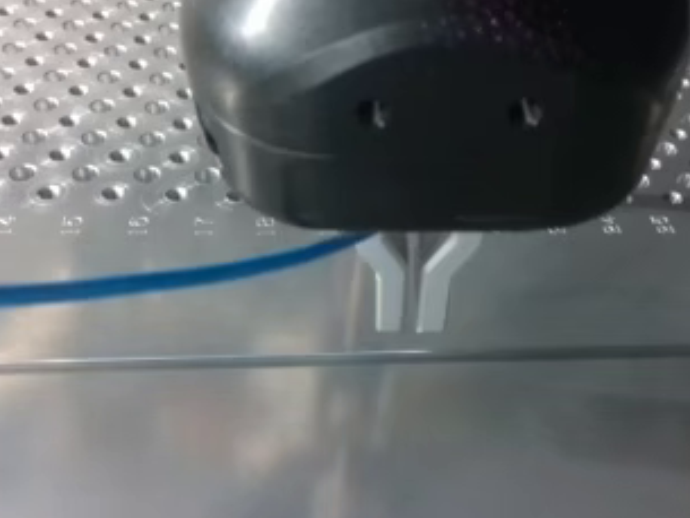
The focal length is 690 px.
<question>How far away does the point at <73, 195> sit from the point where this was shot?
[A] 49 centimeters
[B] 23 centimeters
[C] 11 centimeters</question>
<answer>B</answer>
<question>Between the point at <670, 494> and the point at <600, 449>, what's the distance?
[A] 3 centimeters
[B] 2 centimeters</question>
<answer>B</answer>
<question>What's the camera depth reading for the point at <670, 494>?
[A] 25 centimeters
[B] 17 centimeters
[C] 37 centimeters
[D] 56 centimeters</question>
<answer>B</answer>
<question>What's nearer the camera in this picture, the point at <19, 93> or the point at <19, 476>?
[A] the point at <19, 476>
[B] the point at <19, 93></question>
<answer>A</answer>
<question>What is the depth value of the point at <600, 449>?
[A] 86 centimeters
[B] 18 centimeters
[C] 188 centimeters
[D] 39 centimeters</question>
<answer>B</answer>
<question>The point at <469, 387> from the point at <286, 435>, distance?
[A] 2 centimeters
[B] 5 centimeters
[C] 3 centimeters</question>
<answer>B</answer>
<question>Estimate how far from the lens the point at <469, 387> is.
[A] 10 centimeters
[B] 19 centimeters
[C] 72 centimeters
[D] 37 centimeters</question>
<answer>B</answer>
